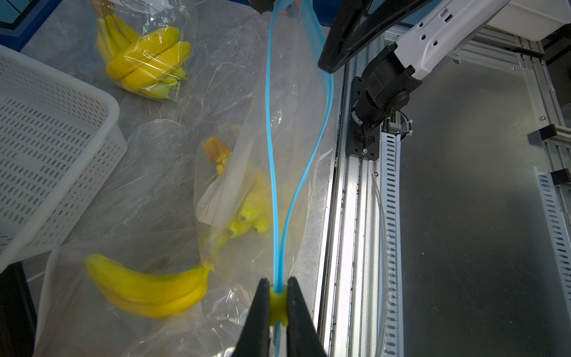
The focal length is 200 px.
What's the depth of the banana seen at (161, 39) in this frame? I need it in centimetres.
About 37cm.
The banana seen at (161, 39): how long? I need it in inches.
I'd guess 6in.
